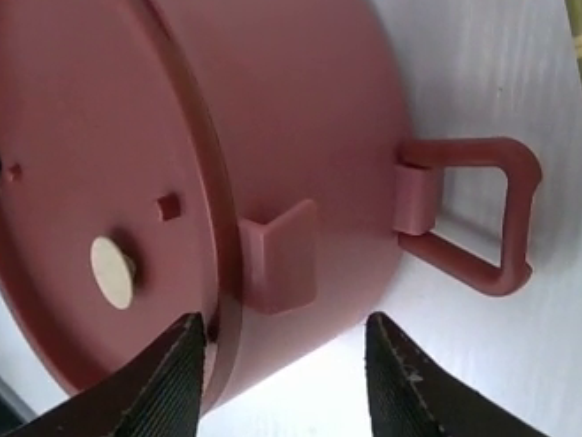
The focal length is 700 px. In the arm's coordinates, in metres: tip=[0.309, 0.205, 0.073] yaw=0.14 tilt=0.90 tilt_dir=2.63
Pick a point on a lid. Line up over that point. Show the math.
Lid: pixel (108, 234)
Where the gripper would land: (319, 306)
Offset right in the image ~ -0.077 m
Offset up in the image ~ -0.002 m
Image right, in the arm's axes = (cos(yaw), sin(yaw)) = (cos(0.14), sin(0.14)) = (0.990, 0.140)
Image up, in the arm's axes = (-sin(yaw), cos(yaw)) = (-0.140, 0.990)
Move = offset right * image right + offset up * image up = -0.077 * (0.990, 0.140) + (-0.002) * (-0.140, 0.990) = (-0.076, -0.013) m
Goal = tip + move = (0.309, 0.205) + (-0.076, -0.013) = (0.233, 0.192) m
Length of the move = sqrt((-0.076)**2 + (-0.013)**2) = 0.077 m
Lined up before moving (within 0.02 m)? 0.077 >= 0.02, so no
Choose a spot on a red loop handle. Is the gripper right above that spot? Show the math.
Red loop handle: pixel (505, 154)
Where the gripper would land: (319, 306)
Offset right in the image ~ 0.020 m
Offset up in the image ~ 0.033 m
Image right, in the arm's axes = (cos(yaw), sin(yaw)) = (cos(0.14), sin(0.14)) = (0.990, 0.140)
Image up, in the arm's axes = (-sin(yaw), cos(yaw)) = (-0.140, 0.990)
Move = offset right * image right + offset up * image up = 0.020 * (0.990, 0.140) + 0.033 * (-0.140, 0.990) = (0.015, 0.035) m
Goal = tip + move = (0.309, 0.205) + (0.015, 0.035) = (0.324, 0.240) m
Length of the move = sqrt(0.015**2 + 0.035**2) = 0.038 m
Lined up (within 0.02 m)? 0.038 >= 0.02, so no
